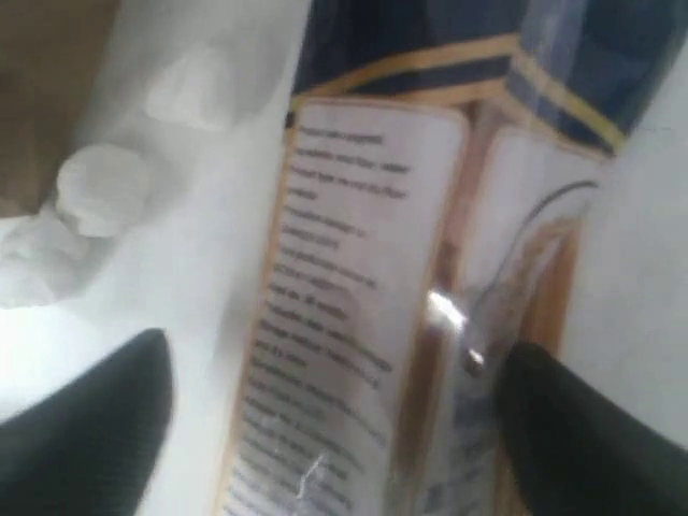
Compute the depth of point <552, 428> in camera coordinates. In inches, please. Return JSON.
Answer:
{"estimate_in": 3.8}
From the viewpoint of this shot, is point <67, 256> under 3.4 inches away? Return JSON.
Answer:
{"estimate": false}
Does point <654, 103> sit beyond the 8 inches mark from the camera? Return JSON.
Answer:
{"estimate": false}
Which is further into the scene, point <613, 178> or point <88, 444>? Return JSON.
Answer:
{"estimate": "point <613, 178>"}
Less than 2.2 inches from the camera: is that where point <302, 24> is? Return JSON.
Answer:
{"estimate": false}
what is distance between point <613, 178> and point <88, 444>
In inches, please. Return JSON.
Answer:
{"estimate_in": 5.1}
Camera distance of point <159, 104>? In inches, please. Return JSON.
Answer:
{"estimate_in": 5.3}
